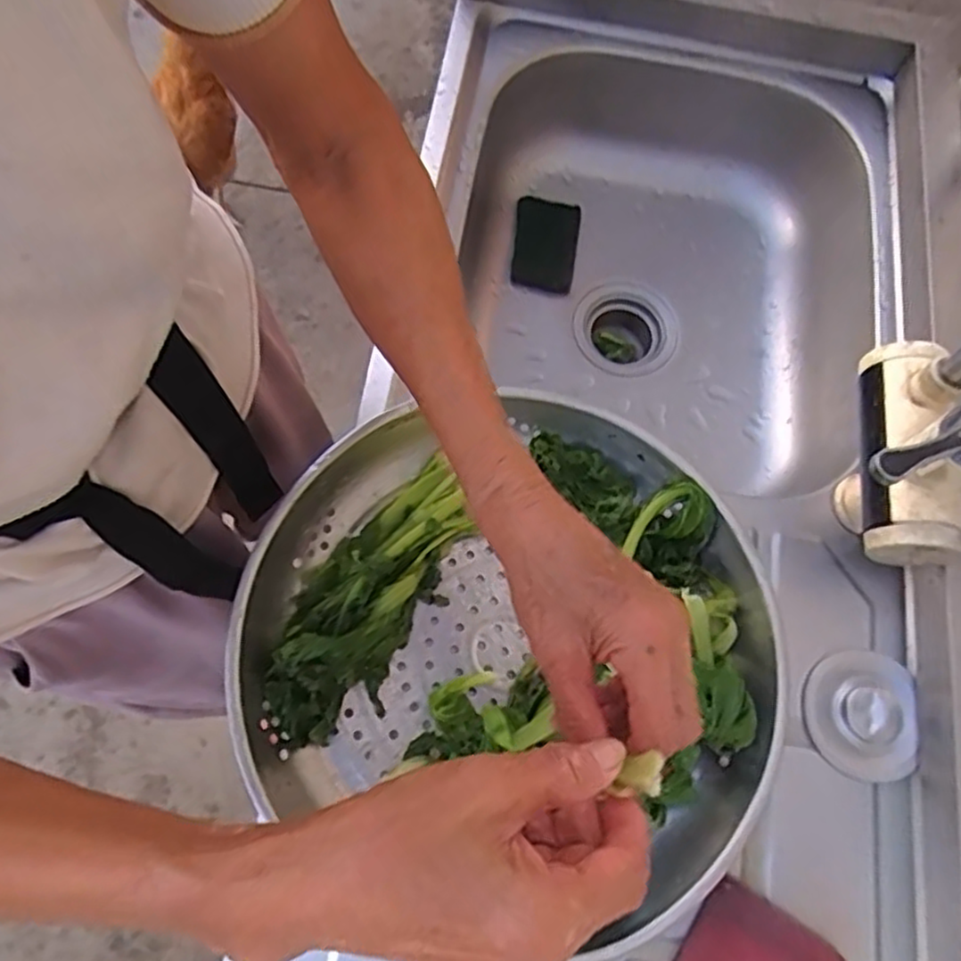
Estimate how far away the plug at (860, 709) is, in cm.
48.8
